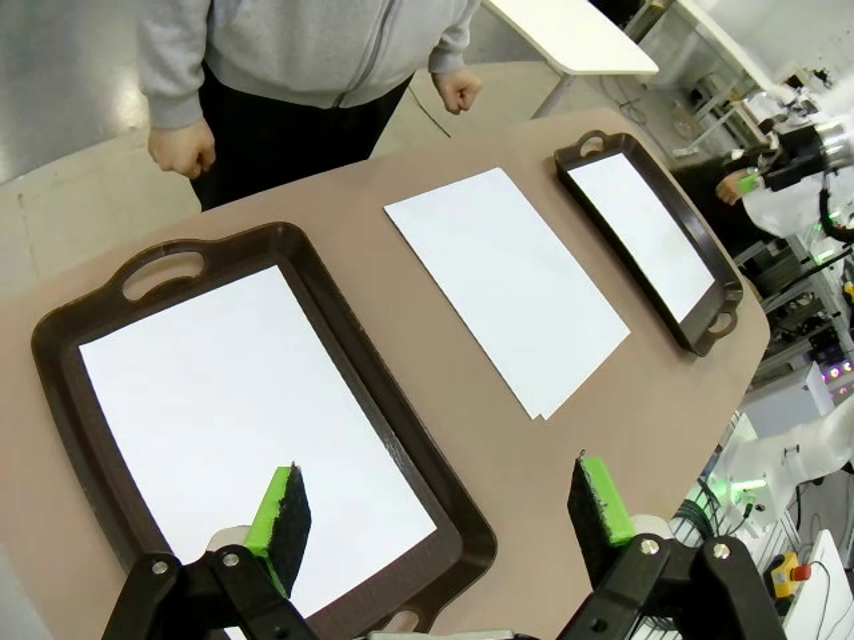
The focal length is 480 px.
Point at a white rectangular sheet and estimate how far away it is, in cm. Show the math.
Location: (521, 292)
Endpoints: (447, 185), (583, 379)
Size in pixels = sqrt((583 - 447)^2 + (379 - 185)^2) = 237 px
Real size ≈ 30.0 cm
Depth = focal length * real size / size in pixels = 480 * 30.0 / 237 = 60.8 cm
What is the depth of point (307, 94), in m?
0.571
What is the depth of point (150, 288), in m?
0.400
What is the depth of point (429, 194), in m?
0.588
